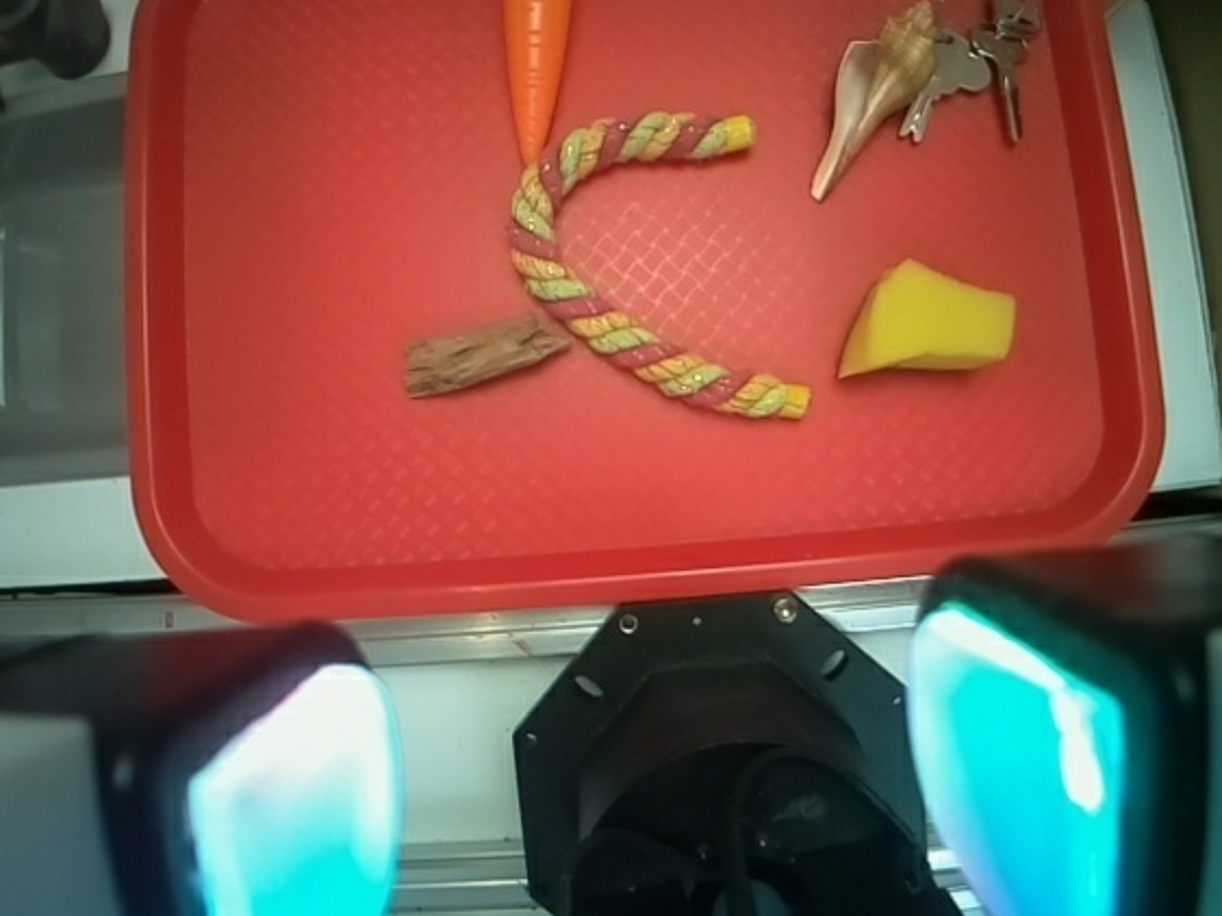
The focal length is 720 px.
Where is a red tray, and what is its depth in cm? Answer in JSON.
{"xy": [220, 511], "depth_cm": 27.3}
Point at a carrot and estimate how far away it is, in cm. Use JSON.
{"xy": [537, 18], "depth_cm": 27.4}
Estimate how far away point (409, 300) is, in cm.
28.0
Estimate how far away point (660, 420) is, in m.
0.277
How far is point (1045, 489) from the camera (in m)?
0.282
